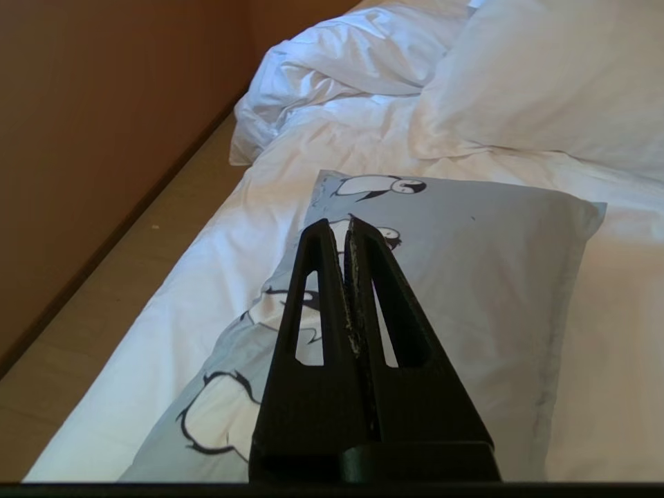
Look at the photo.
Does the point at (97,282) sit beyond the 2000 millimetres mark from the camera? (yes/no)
no
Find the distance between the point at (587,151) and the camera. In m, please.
0.761 metres.
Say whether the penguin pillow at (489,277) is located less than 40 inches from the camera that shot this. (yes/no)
yes
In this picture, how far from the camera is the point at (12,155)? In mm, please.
Depth: 1157 millimetres.
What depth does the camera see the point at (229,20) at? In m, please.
It's about 2.100 metres away.
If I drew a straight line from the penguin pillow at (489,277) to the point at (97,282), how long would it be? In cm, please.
It's about 138.9 centimetres.
